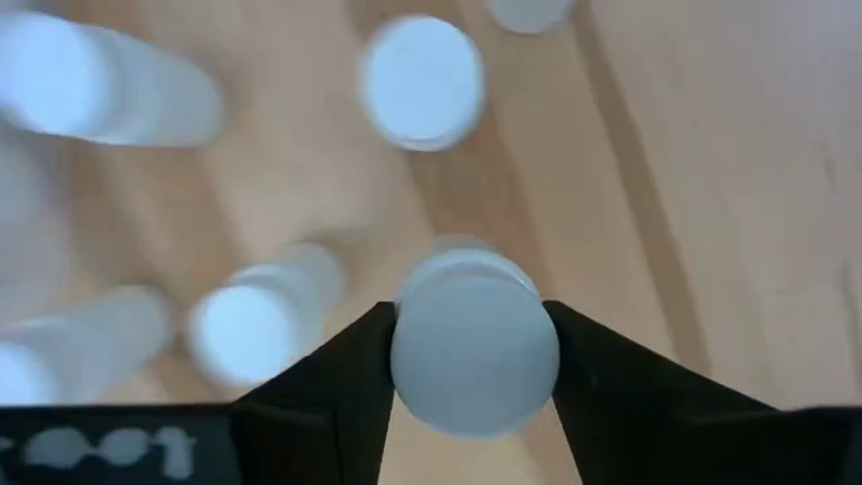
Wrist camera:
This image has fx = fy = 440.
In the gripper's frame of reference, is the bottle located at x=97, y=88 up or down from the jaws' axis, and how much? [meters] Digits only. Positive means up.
0.056
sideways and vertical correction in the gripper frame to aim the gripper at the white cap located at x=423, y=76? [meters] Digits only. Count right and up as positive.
[-0.013, 0.059]
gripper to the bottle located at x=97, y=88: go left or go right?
left
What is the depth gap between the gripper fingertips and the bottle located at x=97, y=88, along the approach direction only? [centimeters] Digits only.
4.6
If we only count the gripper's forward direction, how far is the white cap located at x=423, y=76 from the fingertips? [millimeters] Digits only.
42
